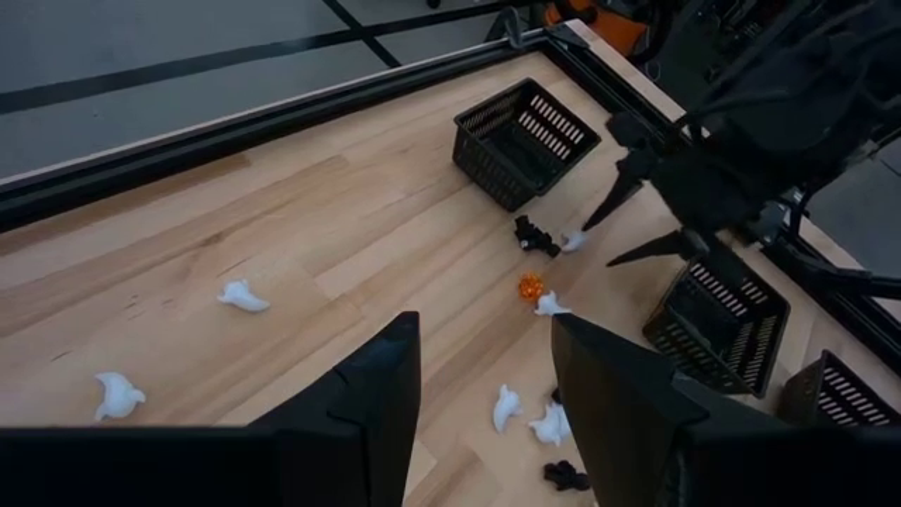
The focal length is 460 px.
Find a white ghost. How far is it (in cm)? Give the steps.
Position in the image: (123, 396)
Edge pixels: (120, 373), (120, 417)
Apparent size = 417 - 373 = 44 px
Physical size ~ 2.5 cm
Depth = focal length * physical size / apparent size = 460 * 2.5 / 44 = 26.1 cm
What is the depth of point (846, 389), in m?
0.472
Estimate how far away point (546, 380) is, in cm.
38.1
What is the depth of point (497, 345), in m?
0.381
